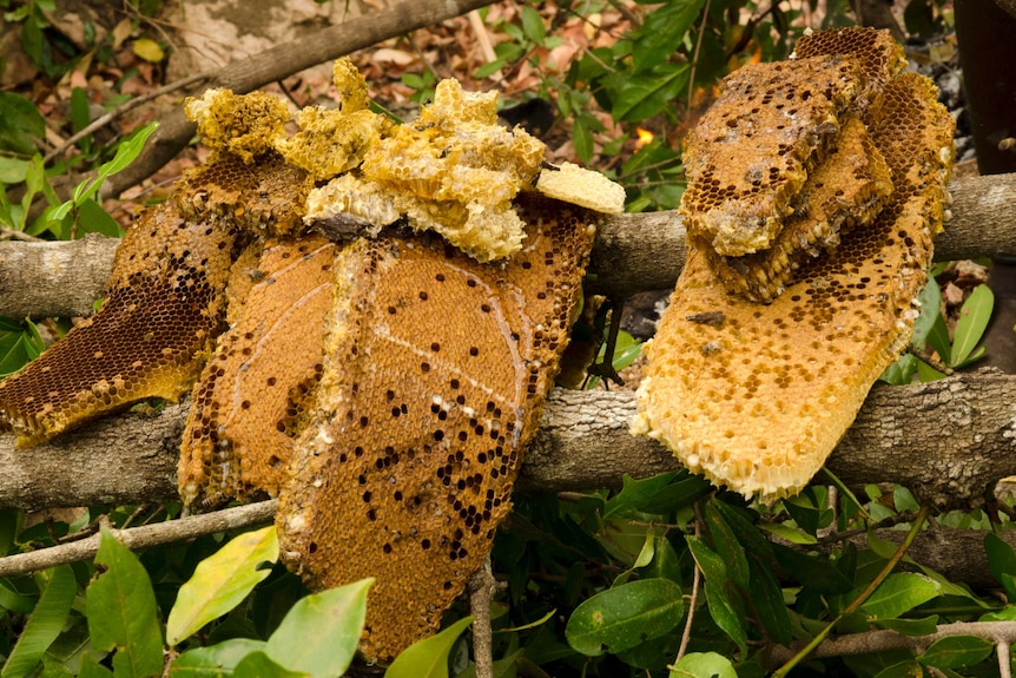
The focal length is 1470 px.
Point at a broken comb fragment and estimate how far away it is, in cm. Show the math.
Pixel: (823, 308)
Edge pixels: (706, 474), (925, 78)
Size in pixels = sqrt((925 - 706)**2 + (474 - 78)**2) = 453 px
Physical size ~ 24.5 cm
Distance from the camera = focal length * physical size / size in pixels = 1470 * 24.5 / 453 = 79.5 cm
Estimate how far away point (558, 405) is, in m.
0.829
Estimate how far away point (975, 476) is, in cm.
78.5
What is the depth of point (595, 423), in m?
0.818
